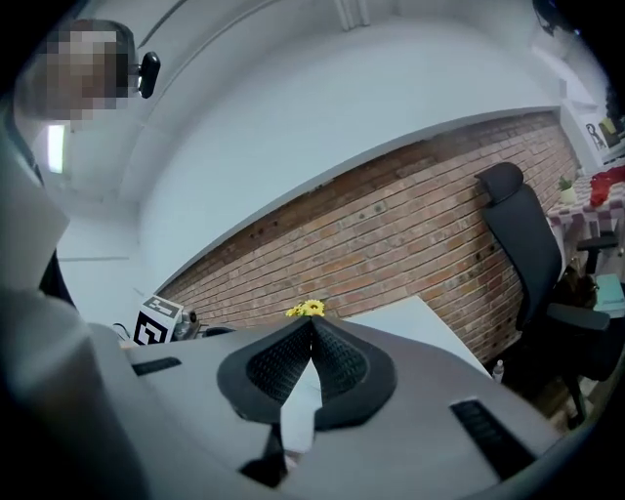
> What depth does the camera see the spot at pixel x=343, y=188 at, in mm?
699 mm
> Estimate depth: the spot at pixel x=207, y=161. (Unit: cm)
83.7 cm
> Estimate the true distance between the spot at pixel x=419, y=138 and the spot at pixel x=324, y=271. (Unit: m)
0.805 m
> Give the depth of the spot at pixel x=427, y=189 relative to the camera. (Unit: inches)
22.5 in
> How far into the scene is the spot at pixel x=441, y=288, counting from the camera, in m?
0.552 m
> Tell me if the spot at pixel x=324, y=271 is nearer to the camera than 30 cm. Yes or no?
no
